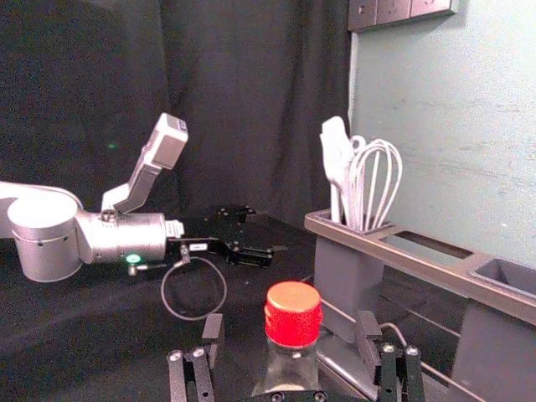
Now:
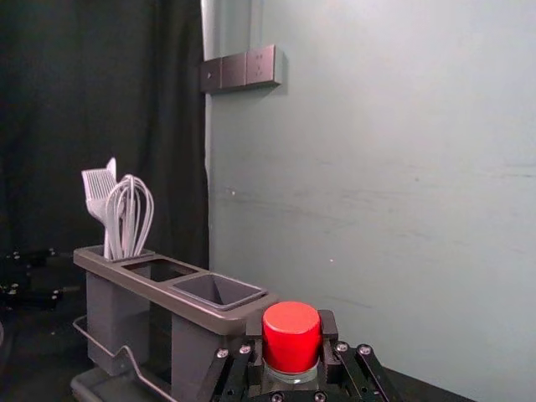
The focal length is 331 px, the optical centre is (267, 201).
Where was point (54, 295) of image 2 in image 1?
[269, 254]
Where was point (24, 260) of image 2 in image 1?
[231, 217]
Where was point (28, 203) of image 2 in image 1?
[189, 155]
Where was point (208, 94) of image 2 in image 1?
[354, 32]
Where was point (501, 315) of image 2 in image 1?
out of view
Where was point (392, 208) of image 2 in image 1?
out of view
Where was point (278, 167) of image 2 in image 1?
[441, 115]
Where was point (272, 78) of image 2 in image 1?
[448, 6]
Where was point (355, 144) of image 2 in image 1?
out of view
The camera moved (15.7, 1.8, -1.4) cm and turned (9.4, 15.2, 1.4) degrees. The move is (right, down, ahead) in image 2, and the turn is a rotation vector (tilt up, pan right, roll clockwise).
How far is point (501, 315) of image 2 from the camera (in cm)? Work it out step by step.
Same point in image 1: out of view, so can't triangulate
Depth ≈ 60.6 cm
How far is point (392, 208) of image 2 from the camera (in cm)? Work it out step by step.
Same point in image 1: out of view, so can't triangulate
Depth ≈ 71.0 cm
